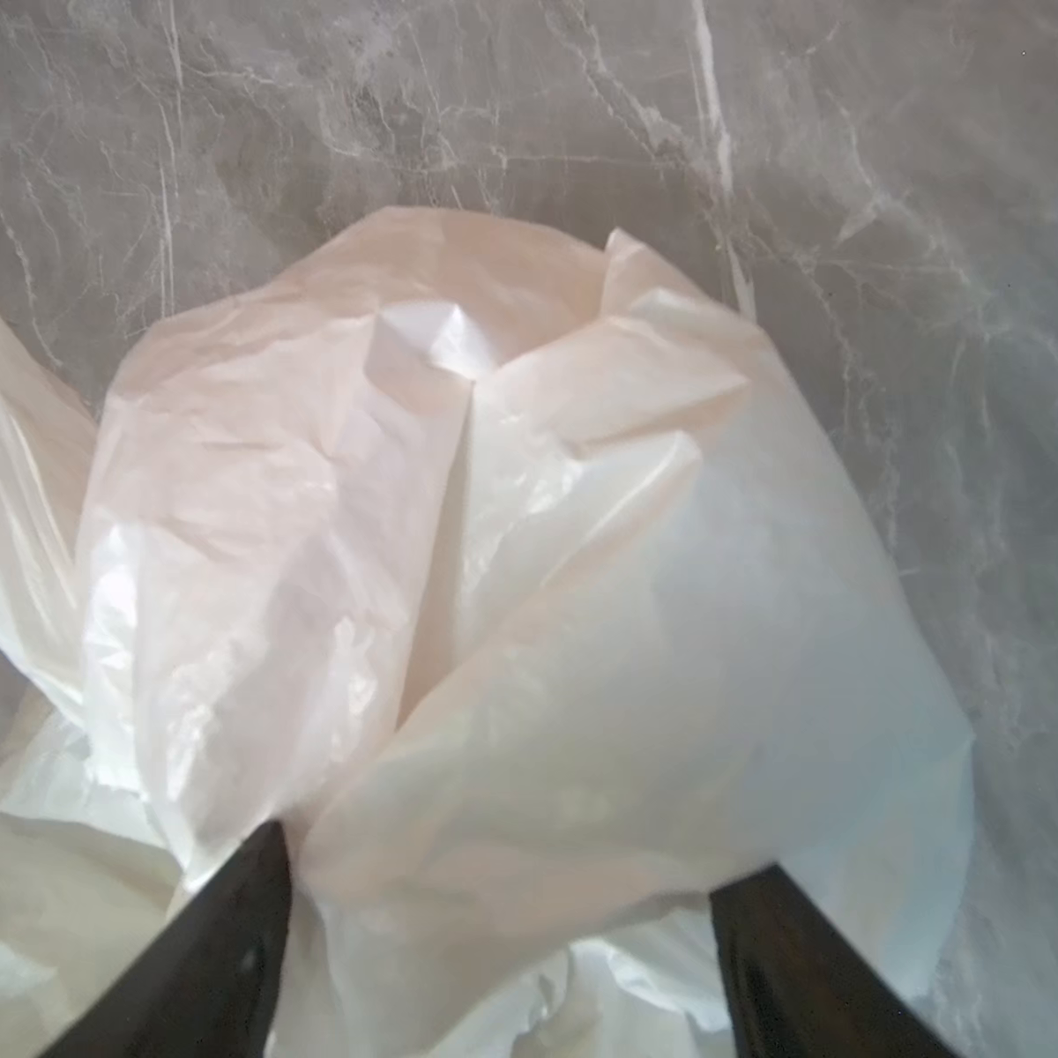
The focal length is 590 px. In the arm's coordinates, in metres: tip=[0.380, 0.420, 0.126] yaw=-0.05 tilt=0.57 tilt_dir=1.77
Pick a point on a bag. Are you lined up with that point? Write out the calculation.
Bag: pixel (474, 428)
Where the gripper would land: (556, 710)
Gap right in the image ≈ -0.003 m
Gap up in the image ≈ 0.062 m
Image right, in the arm's axes = (cos(yaw), sin(yaw)) = (cos(-0.05), sin(-0.05)) = (0.999, -0.050)
Image up, in the arm's axes = (-sin(yaw), cos(yaw)) = (0.050, 0.999)
Move = gap right × image right + gap up × image up = -0.003 × (0.999, -0.050) + 0.062 × (0.050, 0.999) = (0.000, 0.062) m
Target = tip + move = (0.380, 0.420) + (0.000, 0.062) = (0.380, 0.482) m
Length of the move = √(0.000² + 0.062²) = 0.062 m
Lined up (within 0.02 m)? 0.062 ≥ 0.02, so no
